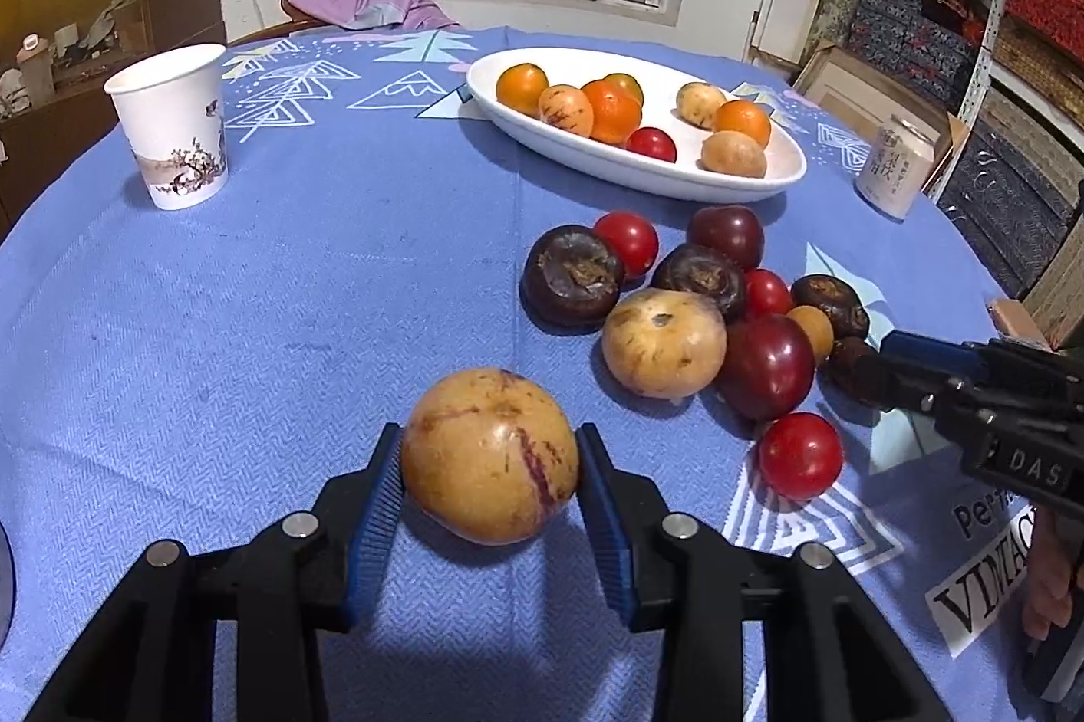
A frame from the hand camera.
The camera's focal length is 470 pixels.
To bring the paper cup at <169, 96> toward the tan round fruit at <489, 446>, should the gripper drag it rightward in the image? yes
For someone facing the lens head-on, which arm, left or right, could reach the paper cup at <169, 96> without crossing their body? right
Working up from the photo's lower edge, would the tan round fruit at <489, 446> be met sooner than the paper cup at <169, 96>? yes
